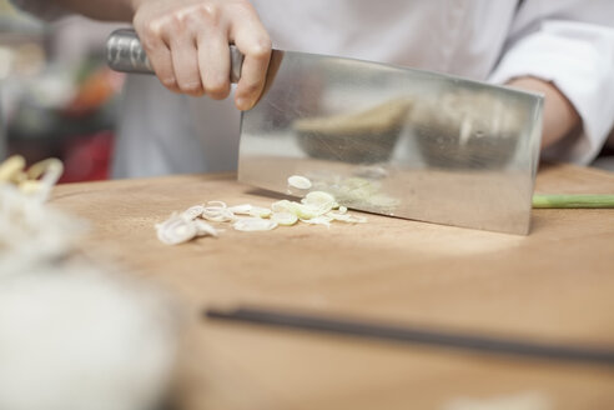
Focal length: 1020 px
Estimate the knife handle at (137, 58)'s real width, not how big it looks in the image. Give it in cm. Probably around 3.2 centimeters.
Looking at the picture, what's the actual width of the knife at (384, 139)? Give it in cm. I'd put it at 9.6 centimeters.
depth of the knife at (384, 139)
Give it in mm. Approximately 670 millimeters.
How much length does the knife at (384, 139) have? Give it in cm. Probably 28.9 centimeters.
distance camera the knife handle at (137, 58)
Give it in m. Around 0.737 meters.
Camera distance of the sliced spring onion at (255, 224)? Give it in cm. The depth is 63.2 centimeters.
